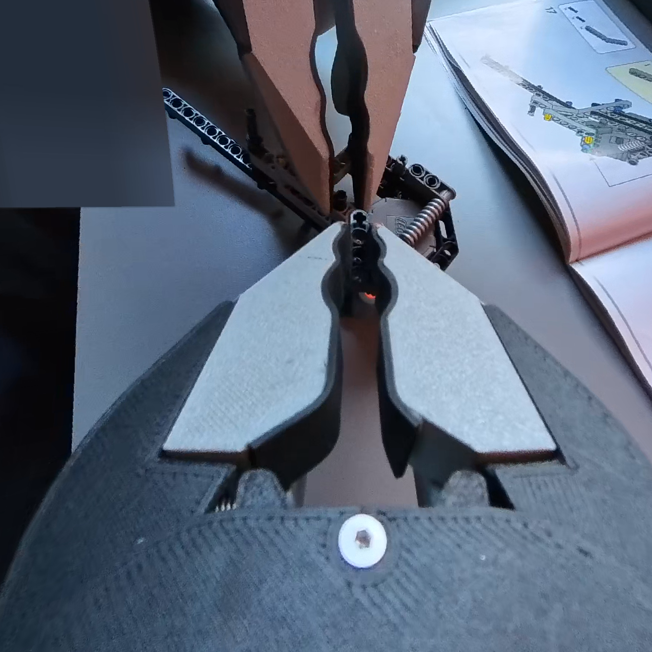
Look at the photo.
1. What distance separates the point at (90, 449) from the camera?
0.071 m
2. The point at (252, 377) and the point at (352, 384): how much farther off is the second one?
0.099 m
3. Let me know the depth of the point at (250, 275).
0.198 m
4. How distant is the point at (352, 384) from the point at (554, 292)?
0.106 m
